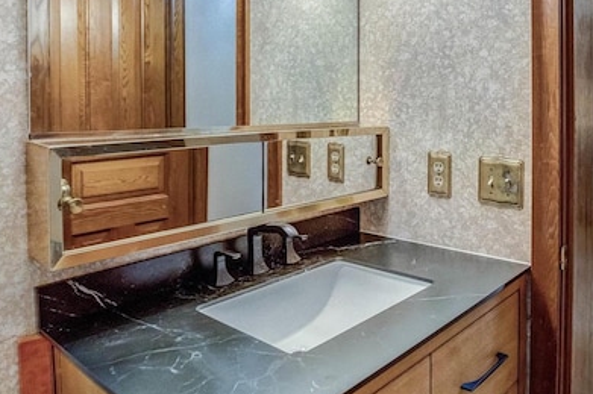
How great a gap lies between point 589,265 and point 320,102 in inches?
46.9

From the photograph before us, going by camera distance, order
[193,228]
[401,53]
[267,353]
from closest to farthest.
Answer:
[267,353] < [193,228] < [401,53]

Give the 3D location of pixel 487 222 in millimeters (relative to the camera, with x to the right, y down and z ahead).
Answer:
(498, 65, 1487)

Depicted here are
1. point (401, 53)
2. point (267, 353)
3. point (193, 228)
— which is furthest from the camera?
point (401, 53)

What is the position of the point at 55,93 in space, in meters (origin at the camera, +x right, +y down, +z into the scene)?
(-0.43, -0.19, 1.12)

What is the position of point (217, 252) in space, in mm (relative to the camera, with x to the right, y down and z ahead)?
(-178, 128, 1366)

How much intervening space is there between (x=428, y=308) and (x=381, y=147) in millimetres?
644

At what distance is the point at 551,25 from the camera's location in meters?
1.29

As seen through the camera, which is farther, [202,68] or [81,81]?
[202,68]

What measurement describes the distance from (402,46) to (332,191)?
1.46 ft

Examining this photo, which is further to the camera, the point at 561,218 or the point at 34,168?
the point at 561,218

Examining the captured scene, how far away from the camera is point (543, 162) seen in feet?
4.38

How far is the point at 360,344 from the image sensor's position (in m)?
1.01

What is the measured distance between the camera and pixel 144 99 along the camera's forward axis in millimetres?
1258

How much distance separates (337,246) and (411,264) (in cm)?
28

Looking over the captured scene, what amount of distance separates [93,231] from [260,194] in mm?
431

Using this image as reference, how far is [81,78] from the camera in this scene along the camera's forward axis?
3.77ft

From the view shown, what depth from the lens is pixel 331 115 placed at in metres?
1.70

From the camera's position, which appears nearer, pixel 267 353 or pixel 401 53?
pixel 267 353

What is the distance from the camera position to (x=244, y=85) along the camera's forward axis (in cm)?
152

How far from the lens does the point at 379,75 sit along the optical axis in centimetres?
169

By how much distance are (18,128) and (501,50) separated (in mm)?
1064

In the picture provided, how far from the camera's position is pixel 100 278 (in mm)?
1188
